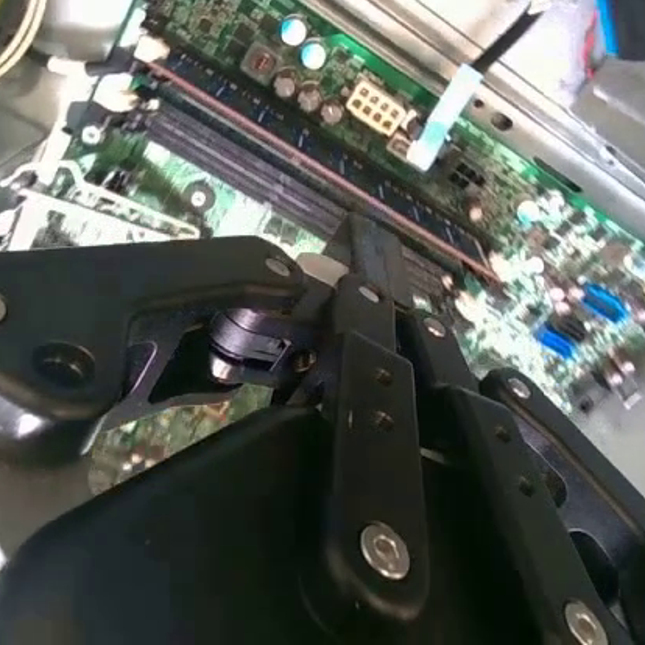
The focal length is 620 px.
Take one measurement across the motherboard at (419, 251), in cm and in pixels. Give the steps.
Physical size ≈ 23.9 cm
Opposite edges: (99, 81), (635, 366)
Size in pixels = √((635 − 99)² + (366 − 81)²) = 607 px
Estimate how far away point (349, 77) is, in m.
0.211
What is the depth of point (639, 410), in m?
0.256
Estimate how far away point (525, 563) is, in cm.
6.8
